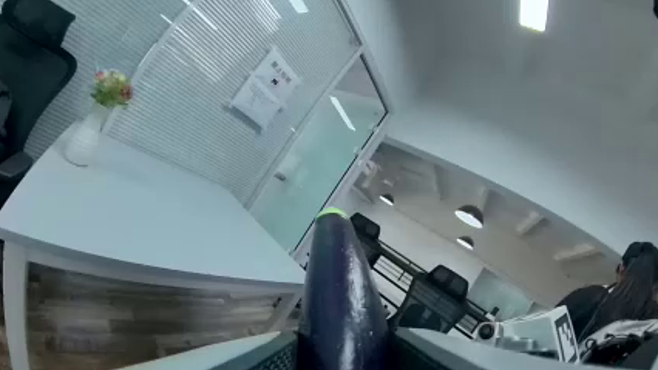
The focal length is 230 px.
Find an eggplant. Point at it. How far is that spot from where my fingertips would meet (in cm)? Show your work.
Where the fingertips would meet: at (368, 324), depth ≈ 11.0 cm
Eggplant: at (342, 321), depth ≈ 9.6 cm
Forward = object depth − fingertip depth = 9.6 − 11.0 = -1.4 cm
Right of the fingertips ≈ -1.2 cm
Down from the fingertips ≈ -0.8 cm
Distance = √(forward² + right² + down²) = √((-1.4)² + (-1.2)² + (-0.8)²) = 2.0 cm
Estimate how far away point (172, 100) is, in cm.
102.3
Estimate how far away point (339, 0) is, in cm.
139.3
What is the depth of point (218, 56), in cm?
108.5
